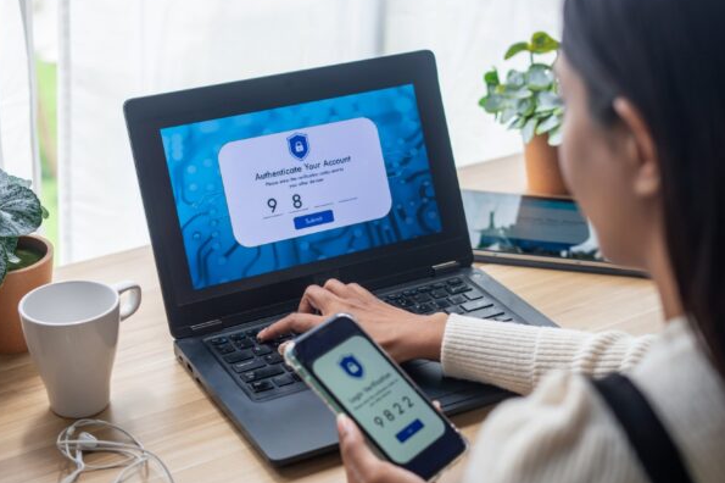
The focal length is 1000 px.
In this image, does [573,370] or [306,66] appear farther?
[306,66]

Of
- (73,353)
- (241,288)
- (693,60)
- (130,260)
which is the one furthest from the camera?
(130,260)

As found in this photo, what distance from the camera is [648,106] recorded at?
0.60 m

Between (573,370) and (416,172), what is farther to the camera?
(416,172)

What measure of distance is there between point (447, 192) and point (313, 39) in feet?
1.95

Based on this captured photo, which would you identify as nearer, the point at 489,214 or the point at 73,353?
the point at 73,353

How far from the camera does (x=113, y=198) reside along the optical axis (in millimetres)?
1625

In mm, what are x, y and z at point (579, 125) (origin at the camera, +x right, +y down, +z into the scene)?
(144, -77, 667)

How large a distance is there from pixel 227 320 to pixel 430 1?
94cm

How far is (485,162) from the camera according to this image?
64.2 inches

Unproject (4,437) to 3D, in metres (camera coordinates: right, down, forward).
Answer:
(-0.35, 0.19, 0.97)

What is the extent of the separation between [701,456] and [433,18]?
54.3 inches

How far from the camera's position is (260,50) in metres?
1.65

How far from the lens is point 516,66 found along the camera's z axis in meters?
2.07

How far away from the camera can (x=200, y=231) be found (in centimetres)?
110

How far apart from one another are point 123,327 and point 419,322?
35cm

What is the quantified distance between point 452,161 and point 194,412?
1.47 ft

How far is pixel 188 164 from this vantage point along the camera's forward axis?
1100 millimetres

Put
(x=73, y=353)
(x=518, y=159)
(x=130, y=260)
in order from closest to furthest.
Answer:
(x=73, y=353) → (x=130, y=260) → (x=518, y=159)

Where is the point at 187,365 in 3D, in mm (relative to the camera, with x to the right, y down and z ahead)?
(-187, 132, 1073)

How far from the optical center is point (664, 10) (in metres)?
0.58

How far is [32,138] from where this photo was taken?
151 centimetres

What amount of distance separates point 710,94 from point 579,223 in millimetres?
799
